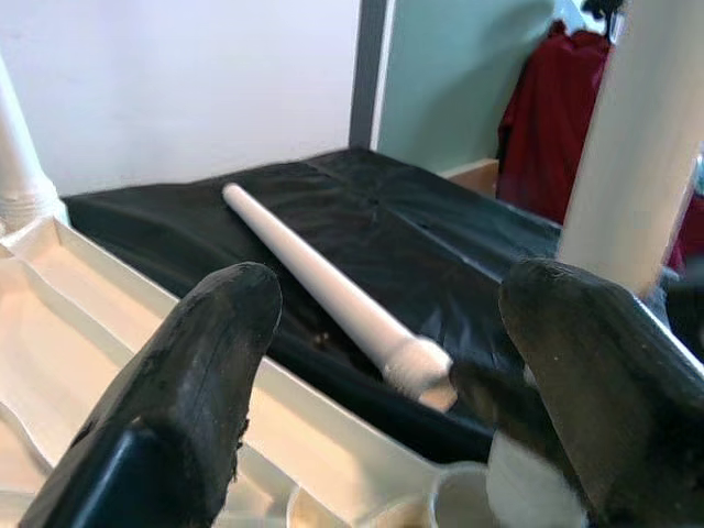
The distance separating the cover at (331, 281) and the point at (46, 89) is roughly 14 in.
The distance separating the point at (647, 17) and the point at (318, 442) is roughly 10 in.
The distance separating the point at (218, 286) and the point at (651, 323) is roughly 3 in.
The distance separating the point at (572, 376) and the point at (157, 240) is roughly 20 in.
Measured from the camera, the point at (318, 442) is 10 in away.
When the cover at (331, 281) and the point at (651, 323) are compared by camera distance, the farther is the cover at (331, 281).
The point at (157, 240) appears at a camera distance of 20 in.
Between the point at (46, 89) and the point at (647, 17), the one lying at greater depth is the point at (46, 89).
